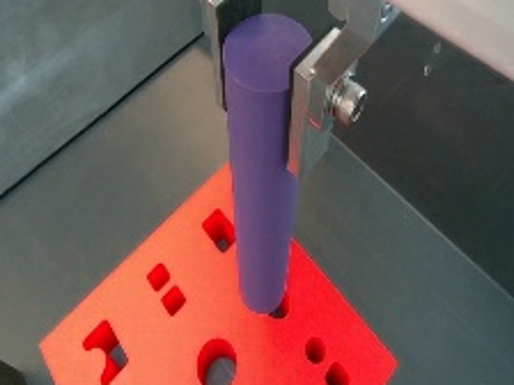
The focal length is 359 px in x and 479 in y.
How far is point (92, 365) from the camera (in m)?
0.32
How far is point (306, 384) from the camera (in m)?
0.31
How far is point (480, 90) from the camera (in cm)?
30.7
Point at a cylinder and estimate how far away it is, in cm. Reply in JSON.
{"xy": [257, 177], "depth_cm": 14.2}
